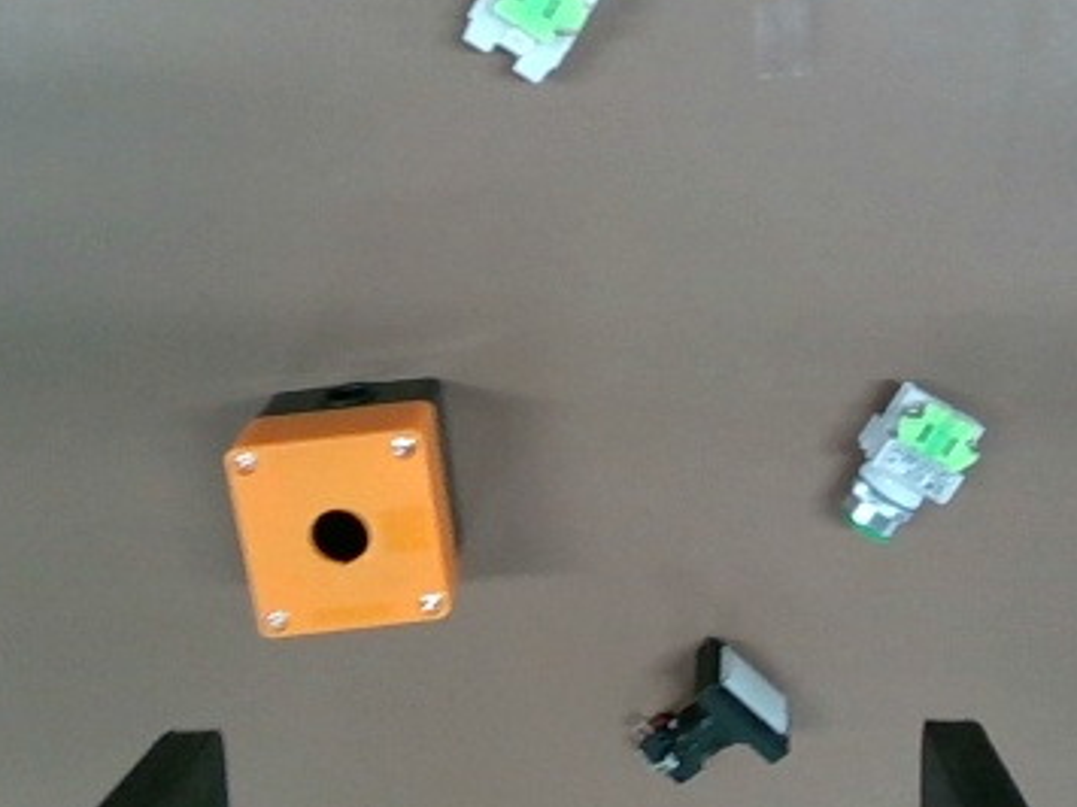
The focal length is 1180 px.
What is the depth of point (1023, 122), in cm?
47.5
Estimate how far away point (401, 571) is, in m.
0.437
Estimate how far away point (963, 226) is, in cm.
48.4
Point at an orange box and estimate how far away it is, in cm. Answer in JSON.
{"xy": [338, 474], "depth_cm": 42.6}
